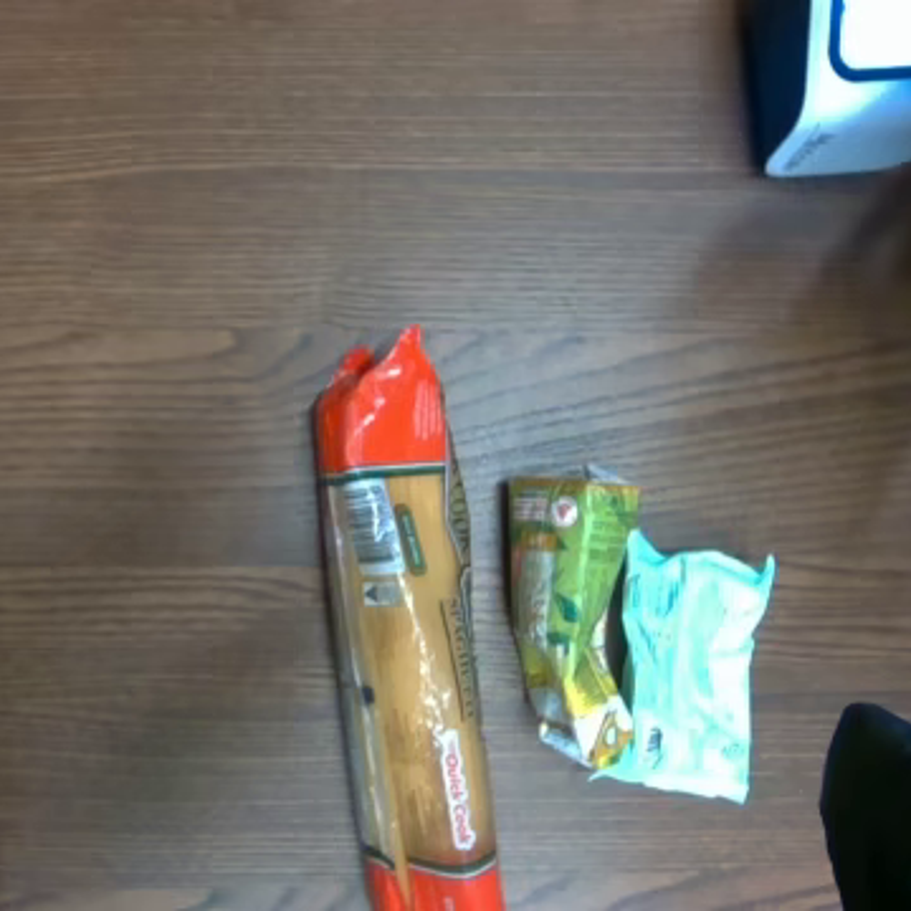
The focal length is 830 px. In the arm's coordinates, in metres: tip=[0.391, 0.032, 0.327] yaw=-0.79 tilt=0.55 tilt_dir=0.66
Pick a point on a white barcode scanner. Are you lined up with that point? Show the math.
White barcode scanner: pixel (861, 64)
Where the gripper would land: (332, 584)
Error right in the image ≈ 0.251 m
Error up in the image ≈ 0.253 m
Image right, in the arm's axes = (cos(yaw), sin(yaw)) = (cos(-0.79), sin(-0.79)) = (0.704, -0.710)
Image up, in the arm's axes = (-sin(yaw), cos(yaw)) = (0.710, 0.704)
Move = error right * image right + error up * image up = 0.251 * (0.704, -0.710) + 0.253 * (0.710, 0.704) = (0.356, 0.000) m
Goal = tip + move = (0.391, 0.032) + (0.356, 0.000) = (0.747, 0.032) m
Distance to move = sqrt(0.356^2 + 0.000^2) = 0.356 m
Lined up (within 0.02 m)? 0.356 >= 0.02, so no
